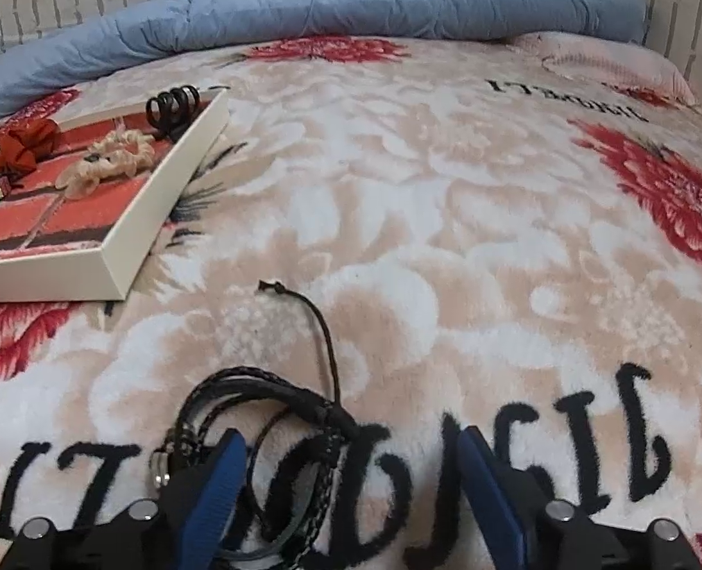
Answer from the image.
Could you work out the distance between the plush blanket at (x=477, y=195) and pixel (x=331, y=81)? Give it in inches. 9.7 inches.
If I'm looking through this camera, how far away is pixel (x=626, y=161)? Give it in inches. 11.9 inches.
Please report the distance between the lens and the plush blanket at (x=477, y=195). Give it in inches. 9.2 inches.
